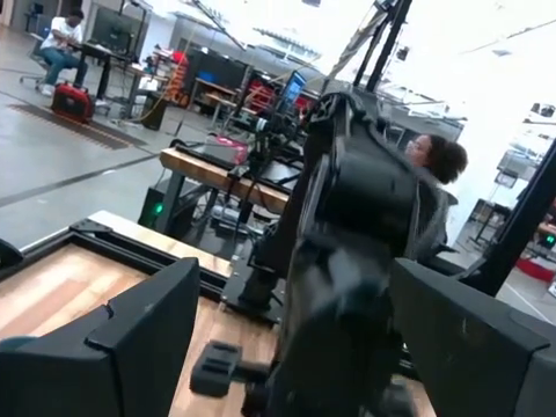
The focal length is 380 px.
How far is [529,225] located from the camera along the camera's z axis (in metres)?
0.62

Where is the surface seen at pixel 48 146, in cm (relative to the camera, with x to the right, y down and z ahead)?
(-236.6, -63.7, 377.0)

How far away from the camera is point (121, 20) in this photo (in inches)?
187.27

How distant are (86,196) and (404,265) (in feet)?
11.09

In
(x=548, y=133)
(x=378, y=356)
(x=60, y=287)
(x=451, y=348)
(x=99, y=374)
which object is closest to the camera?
(x=99, y=374)

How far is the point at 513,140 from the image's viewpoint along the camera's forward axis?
4.76 metres

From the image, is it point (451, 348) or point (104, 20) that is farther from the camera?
point (104, 20)

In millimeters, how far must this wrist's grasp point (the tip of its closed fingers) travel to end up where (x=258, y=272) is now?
592

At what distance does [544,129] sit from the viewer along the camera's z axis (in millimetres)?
4664

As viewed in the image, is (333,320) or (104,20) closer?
(333,320)

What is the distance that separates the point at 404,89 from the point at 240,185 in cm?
412.9

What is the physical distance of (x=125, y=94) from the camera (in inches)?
215.89

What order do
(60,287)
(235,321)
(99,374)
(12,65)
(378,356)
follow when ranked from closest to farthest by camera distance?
(99,374) → (378,356) → (60,287) → (235,321) → (12,65)

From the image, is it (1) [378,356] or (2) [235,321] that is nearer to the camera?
(1) [378,356]

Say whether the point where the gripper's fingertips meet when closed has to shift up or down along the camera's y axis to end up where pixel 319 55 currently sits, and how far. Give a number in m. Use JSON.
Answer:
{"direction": "up", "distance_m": 2.053}

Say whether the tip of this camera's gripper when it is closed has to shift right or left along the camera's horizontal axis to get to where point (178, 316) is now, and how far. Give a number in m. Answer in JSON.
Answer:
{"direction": "left", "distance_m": 0.030}

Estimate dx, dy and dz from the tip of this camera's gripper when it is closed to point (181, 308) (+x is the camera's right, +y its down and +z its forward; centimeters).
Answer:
(-3.0, 0.4, -2.2)

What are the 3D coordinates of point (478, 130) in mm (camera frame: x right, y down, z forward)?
(2640, -1028, 4981)

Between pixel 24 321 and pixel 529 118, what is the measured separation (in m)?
5.59

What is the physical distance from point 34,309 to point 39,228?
7.190 ft

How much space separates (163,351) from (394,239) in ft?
0.60

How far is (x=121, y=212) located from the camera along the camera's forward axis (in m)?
3.04

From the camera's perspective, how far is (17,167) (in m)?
3.07

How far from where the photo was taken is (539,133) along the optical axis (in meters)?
4.69

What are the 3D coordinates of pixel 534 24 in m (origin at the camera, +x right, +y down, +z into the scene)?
(3.046, -2.181, 4.508)

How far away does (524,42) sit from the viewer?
15.061 ft

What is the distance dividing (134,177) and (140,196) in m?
0.53
